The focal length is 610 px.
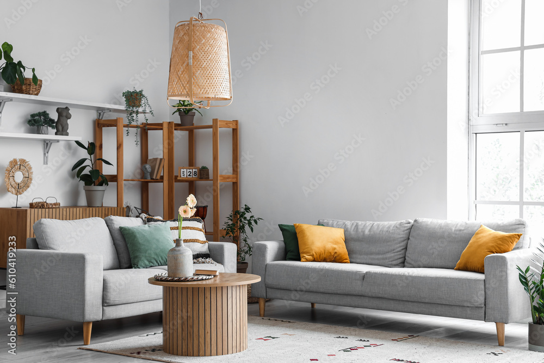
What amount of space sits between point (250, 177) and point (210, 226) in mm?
768

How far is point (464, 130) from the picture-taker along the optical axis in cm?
527

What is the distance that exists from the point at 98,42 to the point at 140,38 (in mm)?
565

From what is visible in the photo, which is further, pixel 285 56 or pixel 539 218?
pixel 285 56

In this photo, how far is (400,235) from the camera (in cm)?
488

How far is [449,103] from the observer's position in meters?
5.12

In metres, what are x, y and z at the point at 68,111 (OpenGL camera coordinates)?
(-1.89, 0.65, -5.67)

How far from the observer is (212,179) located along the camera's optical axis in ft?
20.5

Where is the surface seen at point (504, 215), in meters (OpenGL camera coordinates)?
(1.94, -0.29, -5.10)

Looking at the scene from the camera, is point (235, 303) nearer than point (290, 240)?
Yes

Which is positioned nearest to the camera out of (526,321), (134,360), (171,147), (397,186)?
(134,360)

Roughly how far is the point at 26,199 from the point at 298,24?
3.04 metres

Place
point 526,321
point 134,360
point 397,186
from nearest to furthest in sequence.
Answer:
point 134,360, point 526,321, point 397,186

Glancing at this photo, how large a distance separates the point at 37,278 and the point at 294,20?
11.4 feet

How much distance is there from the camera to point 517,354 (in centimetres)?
362

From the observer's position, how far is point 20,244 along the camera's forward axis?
5062mm

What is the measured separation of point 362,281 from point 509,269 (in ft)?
3.36

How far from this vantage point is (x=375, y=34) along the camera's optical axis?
18.0 ft

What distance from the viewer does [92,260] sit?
3.87 meters

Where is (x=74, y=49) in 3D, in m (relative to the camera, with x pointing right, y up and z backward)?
(-1.92, 1.29, -5.94)

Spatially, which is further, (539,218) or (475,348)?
(539,218)

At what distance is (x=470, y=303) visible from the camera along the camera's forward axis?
3875mm

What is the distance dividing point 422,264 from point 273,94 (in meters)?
2.43
